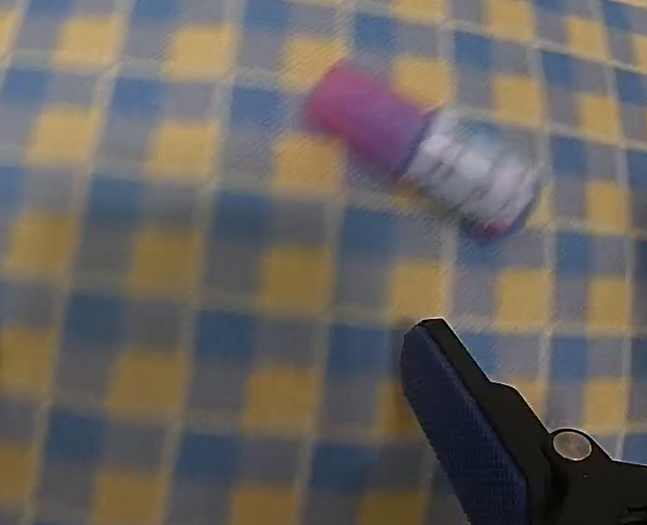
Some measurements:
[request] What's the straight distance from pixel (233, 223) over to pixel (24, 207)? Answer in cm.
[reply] 4.5 centimetres
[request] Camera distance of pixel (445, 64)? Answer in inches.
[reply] 5.3 inches
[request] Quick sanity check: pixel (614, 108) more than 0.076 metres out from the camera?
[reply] yep
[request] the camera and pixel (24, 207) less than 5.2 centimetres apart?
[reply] nope
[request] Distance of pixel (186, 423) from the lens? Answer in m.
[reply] 0.109 metres
